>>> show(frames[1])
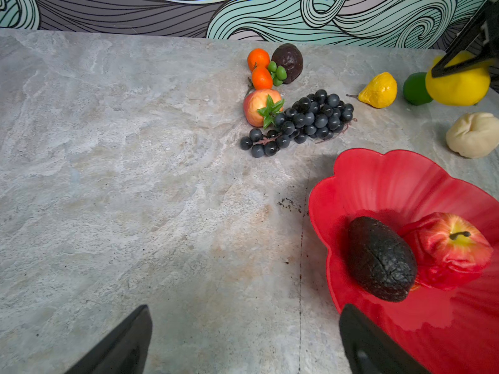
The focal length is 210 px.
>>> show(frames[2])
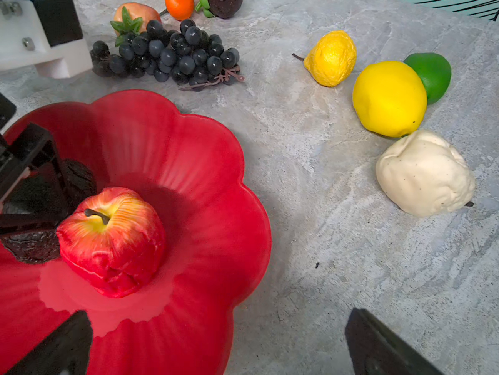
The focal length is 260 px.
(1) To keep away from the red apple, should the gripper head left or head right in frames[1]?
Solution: Left
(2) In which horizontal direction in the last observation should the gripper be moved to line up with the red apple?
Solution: Left
